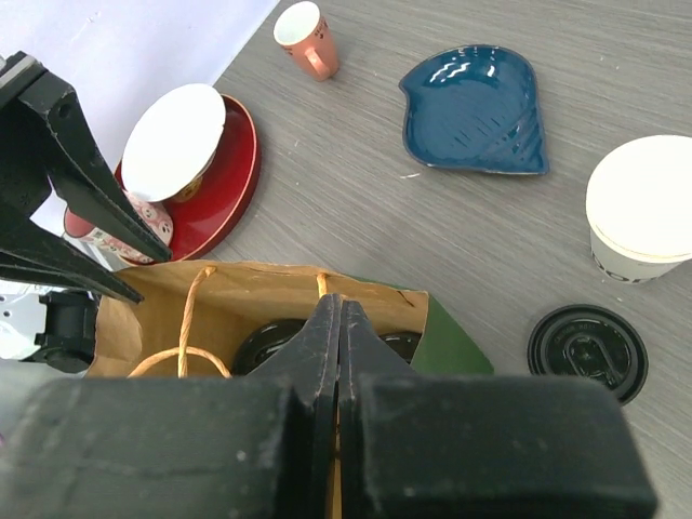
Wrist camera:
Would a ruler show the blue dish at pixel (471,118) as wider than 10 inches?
Nope.
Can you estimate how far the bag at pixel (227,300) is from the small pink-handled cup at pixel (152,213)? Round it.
15 inches.
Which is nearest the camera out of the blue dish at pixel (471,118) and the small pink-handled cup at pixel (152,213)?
The blue dish.
